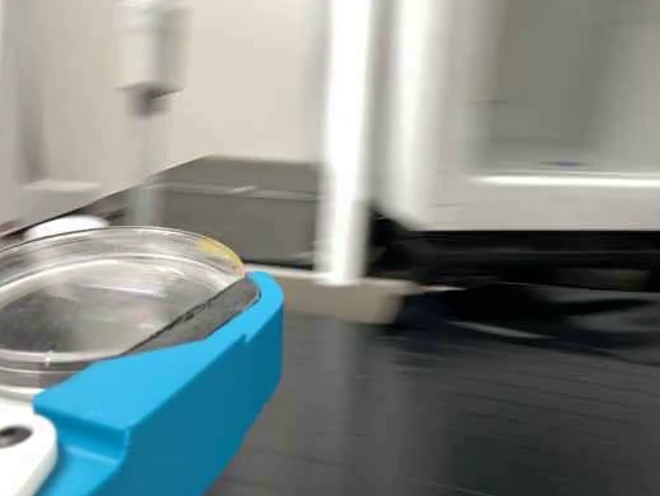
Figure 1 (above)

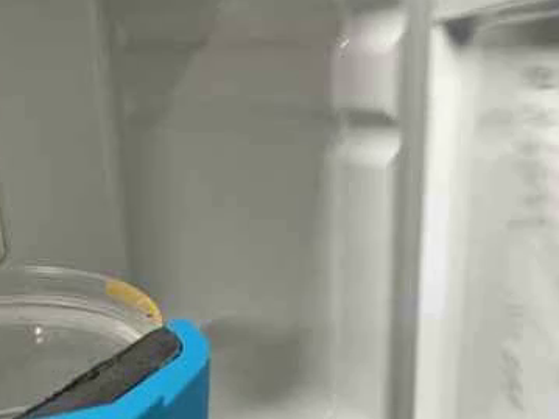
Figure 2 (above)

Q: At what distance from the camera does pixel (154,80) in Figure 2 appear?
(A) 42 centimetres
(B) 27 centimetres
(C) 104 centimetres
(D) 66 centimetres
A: A
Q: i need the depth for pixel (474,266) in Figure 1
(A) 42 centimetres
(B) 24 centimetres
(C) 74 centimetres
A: A
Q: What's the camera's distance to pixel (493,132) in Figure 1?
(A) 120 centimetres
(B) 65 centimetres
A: B
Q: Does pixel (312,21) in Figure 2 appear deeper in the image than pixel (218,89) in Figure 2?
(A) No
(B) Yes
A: A
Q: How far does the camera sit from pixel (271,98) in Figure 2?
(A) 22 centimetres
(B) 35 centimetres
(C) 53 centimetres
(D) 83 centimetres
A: B
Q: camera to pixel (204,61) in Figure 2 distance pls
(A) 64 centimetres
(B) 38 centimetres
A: B
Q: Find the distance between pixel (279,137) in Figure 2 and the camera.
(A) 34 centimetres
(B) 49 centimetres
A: A
